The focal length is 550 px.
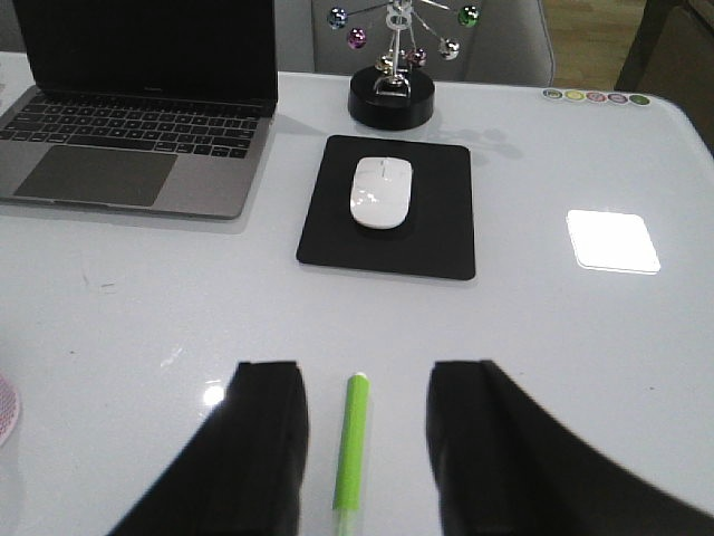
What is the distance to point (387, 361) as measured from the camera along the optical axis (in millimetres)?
428

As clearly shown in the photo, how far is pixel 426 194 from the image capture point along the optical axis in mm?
568

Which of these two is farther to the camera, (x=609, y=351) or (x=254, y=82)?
(x=254, y=82)

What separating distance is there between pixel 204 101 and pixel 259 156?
133mm

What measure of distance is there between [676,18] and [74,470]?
1577 mm

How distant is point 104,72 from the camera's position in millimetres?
665

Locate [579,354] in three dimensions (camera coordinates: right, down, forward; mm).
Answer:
(179, 78, 437)

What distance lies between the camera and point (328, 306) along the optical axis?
46.3 centimetres

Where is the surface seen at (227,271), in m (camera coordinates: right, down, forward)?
(-0.112, 0.015, 0.488)

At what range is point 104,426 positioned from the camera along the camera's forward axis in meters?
0.384

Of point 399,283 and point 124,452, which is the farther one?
point 399,283

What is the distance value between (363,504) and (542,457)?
30.3cm

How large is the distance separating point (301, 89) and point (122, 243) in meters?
0.324

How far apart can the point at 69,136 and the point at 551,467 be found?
2.125 ft

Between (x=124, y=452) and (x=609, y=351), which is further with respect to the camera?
(x=609, y=351)

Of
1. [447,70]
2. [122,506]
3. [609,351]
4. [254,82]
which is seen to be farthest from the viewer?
[447,70]

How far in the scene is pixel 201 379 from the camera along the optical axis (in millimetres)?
411

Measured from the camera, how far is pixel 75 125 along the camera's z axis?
621 millimetres

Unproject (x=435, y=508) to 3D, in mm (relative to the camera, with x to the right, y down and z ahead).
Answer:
(52, 161, 353)

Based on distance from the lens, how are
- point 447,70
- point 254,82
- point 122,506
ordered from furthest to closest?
1. point 447,70
2. point 254,82
3. point 122,506

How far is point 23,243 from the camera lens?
1.651ft

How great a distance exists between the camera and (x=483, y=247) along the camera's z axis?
519 mm

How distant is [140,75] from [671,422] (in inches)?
25.47
